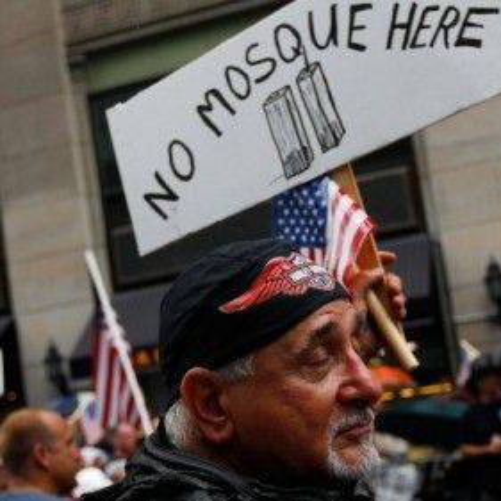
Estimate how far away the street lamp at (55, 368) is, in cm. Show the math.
Opposite edges: (50, 340), (64, 397)
True size ≈ 37.0 cm
Apparent size = √((64 - 50)² + (397 - 340)²) = 59 px
Focal length ≈ 1260 px
Depth = focal length × true size / apparent size = 1260 × 37.0 / 59 = 790.2 cm
